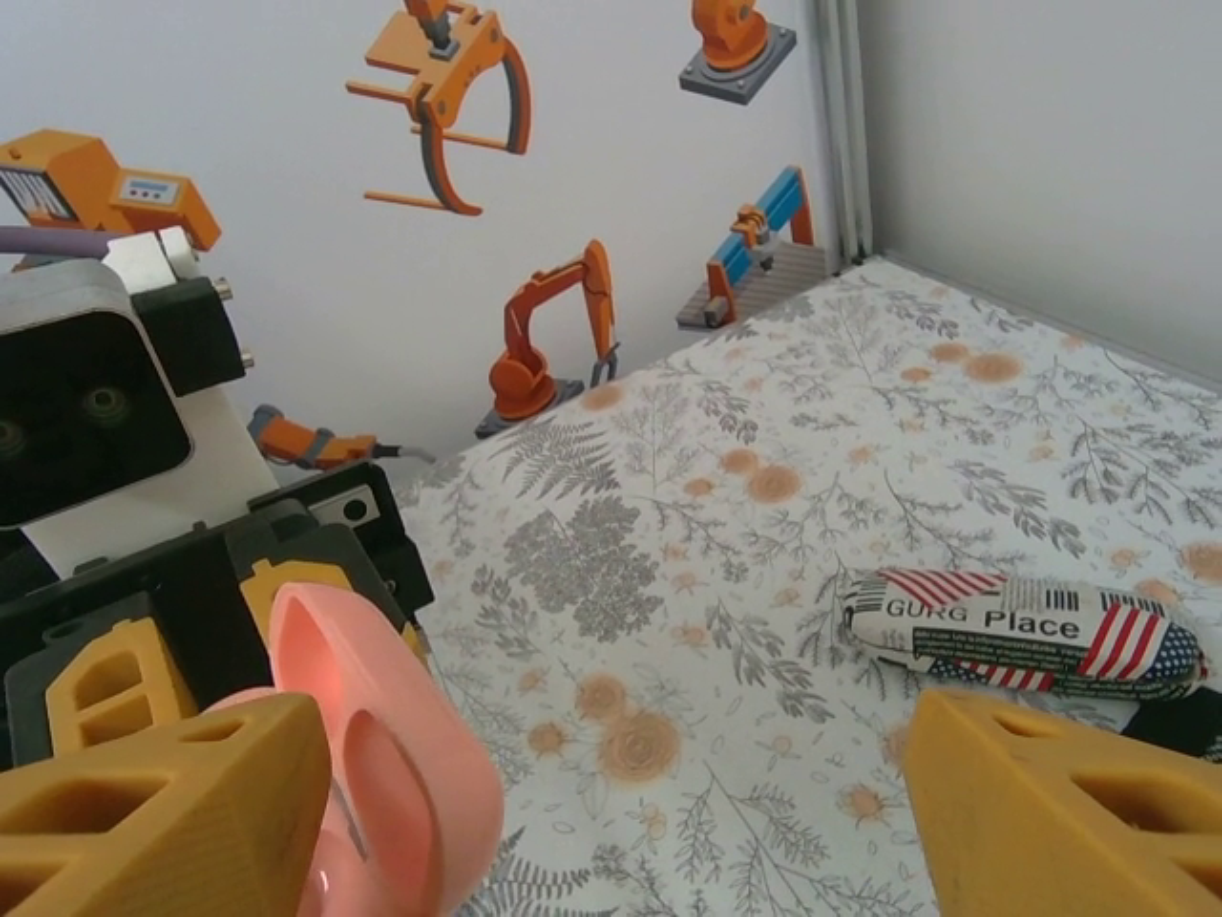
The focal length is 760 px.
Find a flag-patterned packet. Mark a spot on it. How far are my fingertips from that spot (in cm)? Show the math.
Where the fingertips would meet: at (617, 731), depth ≈ 9.4 cm
Flag-patterned packet: at (986, 629), depth ≈ 37.2 cm
Ahead = object depth − fingertip depth = 37.2 − 9.4 = 27.8 cm
Right of the fingertips ≈ 18.5 cm
Down from the fingertips ≈ 5.2 cm
Distance = √(ahead² + right² + down²) = √(27.8² + 18.5² + 5.2²) = 33.8 cm
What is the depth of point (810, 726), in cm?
39.6
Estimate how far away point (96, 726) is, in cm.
13.2
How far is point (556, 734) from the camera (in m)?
0.435
